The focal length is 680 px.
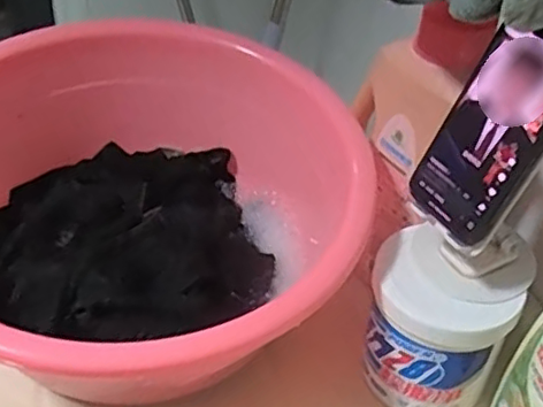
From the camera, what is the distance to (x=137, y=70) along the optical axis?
66.7 cm

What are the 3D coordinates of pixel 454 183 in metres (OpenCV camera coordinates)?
(0.129, -0.014, 0.481)

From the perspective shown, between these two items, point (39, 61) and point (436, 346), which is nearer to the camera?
point (436, 346)

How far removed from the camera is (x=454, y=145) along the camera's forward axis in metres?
0.480

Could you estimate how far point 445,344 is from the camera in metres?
0.490

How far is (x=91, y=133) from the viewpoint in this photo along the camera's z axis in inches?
27.12

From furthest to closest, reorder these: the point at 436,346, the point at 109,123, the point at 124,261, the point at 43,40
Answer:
the point at 109,123 > the point at 43,40 > the point at 124,261 > the point at 436,346

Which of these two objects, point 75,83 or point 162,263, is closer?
point 162,263

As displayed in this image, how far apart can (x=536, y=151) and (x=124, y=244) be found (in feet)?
1.077

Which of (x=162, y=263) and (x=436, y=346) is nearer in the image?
(x=436, y=346)

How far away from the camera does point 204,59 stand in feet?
2.151

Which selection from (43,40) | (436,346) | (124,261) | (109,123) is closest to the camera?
(436,346)

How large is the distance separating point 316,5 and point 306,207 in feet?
1.876

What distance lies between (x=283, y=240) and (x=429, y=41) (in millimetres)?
226

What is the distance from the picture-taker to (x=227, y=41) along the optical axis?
64.3cm

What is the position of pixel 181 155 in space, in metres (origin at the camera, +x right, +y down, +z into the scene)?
(-0.095, -0.050, 0.718)

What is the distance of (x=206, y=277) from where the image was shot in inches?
22.33

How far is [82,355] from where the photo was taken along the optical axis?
41.2 cm

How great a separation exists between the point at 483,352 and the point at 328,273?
5.68 inches

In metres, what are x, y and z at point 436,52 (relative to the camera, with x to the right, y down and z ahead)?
(0.129, -0.118, 0.531)

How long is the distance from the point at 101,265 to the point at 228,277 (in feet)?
0.345

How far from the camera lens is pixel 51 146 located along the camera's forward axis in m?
0.671

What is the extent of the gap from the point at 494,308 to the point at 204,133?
0.343 m
